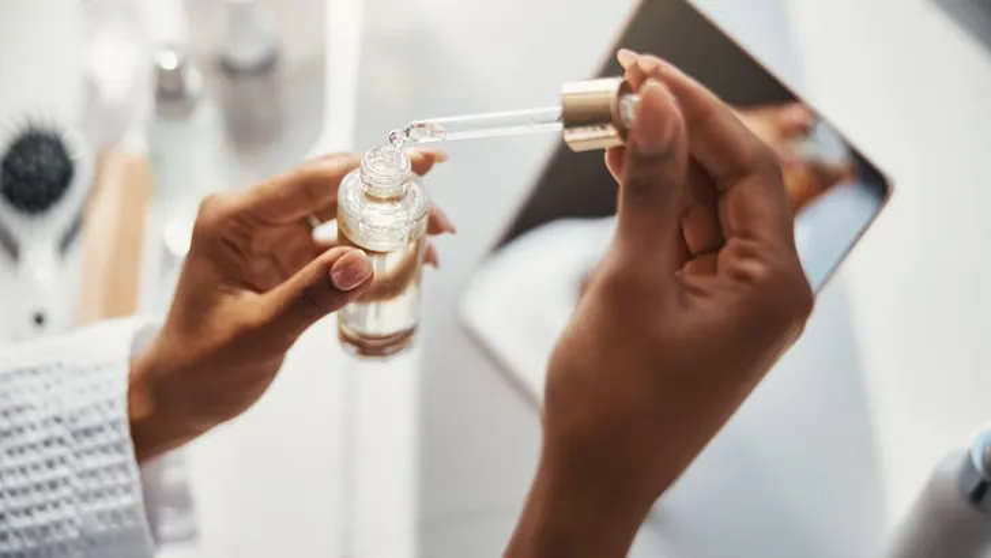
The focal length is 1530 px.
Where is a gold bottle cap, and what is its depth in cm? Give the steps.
Location: (594, 113)
Opposite edges: (583, 150), (605, 78)
Size in the image = √((605 - 583)² + (150 - 78)²) = 75 px
Physical size ≈ 2.4 cm
Distance = focal length × physical size / size in the image = 1530 × 2.4 / 75 = 49.0 cm
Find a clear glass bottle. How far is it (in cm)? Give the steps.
Location: (390, 251)
Opposite edges: (381, 354), (387, 147)
Size in the image = √((387 - 381)² + (354 - 147)²) = 207 px
Physical size ≈ 7.3 cm
Distance = focal length × physical size / size in the image = 1530 × 7.3 / 207 = 54.0 cm
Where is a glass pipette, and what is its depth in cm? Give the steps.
Location: (572, 117)
Opposite edges: (390, 136), (635, 109)
Size in the image = √((635 - 390)² + (136 - 109)²) = 246 px
Physical size ≈ 8.0 cm
Distance = focal length × physical size / size in the image = 1530 × 8.0 / 246 = 49.8 cm
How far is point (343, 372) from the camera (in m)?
0.64
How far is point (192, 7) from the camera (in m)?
0.73
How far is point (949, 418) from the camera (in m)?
0.63
